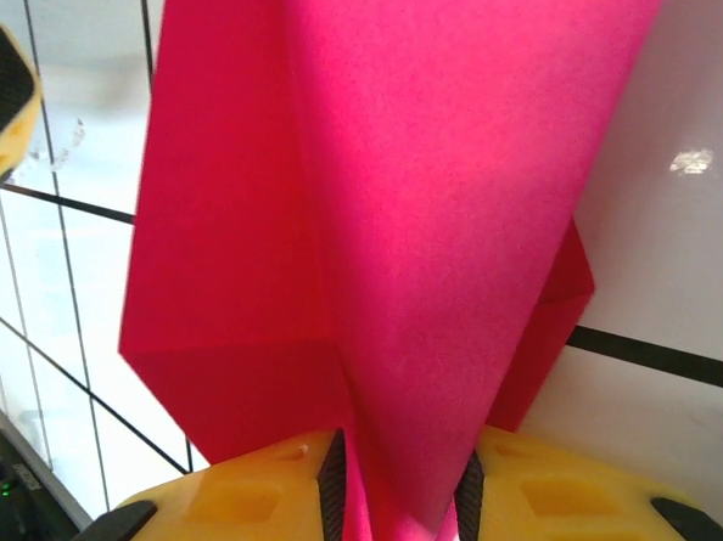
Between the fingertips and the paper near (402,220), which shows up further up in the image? The paper near (402,220).
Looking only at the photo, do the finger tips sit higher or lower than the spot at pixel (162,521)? Higher.
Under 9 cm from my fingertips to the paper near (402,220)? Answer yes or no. Yes.
